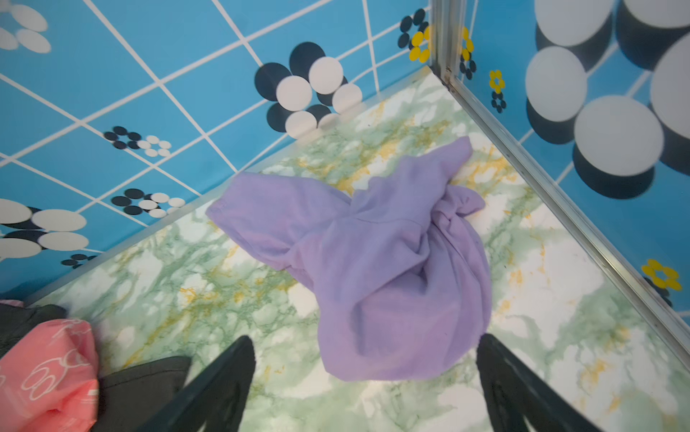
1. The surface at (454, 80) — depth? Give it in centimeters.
About 42.0 cm from the camera.
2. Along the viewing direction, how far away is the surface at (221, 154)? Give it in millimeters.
I'd estimate 411 mm.
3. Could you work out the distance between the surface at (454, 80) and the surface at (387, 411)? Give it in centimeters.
The distance is about 45.9 cm.
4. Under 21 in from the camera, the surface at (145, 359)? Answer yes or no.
yes
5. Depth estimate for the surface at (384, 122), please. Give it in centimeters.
Looks like 37.9 cm.
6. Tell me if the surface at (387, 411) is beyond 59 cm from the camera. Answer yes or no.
no
